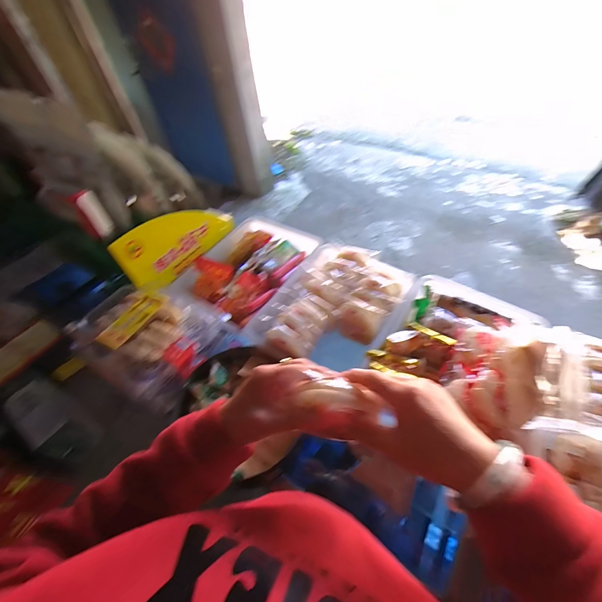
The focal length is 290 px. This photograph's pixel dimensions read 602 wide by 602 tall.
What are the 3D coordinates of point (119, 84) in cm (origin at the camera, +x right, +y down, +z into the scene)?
(-91.4, -108.9, 146.0)

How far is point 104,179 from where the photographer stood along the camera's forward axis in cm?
56.0

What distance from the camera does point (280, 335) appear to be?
1.747 ft

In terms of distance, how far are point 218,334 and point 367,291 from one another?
322 mm

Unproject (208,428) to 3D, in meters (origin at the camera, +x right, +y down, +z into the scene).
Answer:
(-0.091, 0.126, 0.287)

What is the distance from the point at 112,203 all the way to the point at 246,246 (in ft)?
1.03

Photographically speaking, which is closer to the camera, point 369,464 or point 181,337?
point 369,464

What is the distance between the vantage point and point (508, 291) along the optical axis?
1807mm

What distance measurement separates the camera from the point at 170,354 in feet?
1.70

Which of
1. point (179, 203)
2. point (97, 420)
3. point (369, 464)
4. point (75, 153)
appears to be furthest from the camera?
point (97, 420)

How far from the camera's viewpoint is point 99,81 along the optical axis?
1.52 metres

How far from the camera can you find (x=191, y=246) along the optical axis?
715 millimetres

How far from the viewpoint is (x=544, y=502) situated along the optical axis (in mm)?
196

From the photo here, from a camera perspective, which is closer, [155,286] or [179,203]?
[155,286]

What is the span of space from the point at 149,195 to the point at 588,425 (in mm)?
842

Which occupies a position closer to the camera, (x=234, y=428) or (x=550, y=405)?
(x=234, y=428)

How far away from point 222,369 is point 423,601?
0.42 m

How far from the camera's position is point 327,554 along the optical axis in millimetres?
235

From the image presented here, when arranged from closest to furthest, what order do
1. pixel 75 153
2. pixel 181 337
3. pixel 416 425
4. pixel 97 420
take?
1. pixel 416 425
2. pixel 181 337
3. pixel 75 153
4. pixel 97 420

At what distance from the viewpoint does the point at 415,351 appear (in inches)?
20.17

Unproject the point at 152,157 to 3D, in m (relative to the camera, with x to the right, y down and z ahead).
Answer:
(-0.332, -0.320, 0.648)

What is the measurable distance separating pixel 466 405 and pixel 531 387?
82mm

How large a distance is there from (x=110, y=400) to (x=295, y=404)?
1.24m
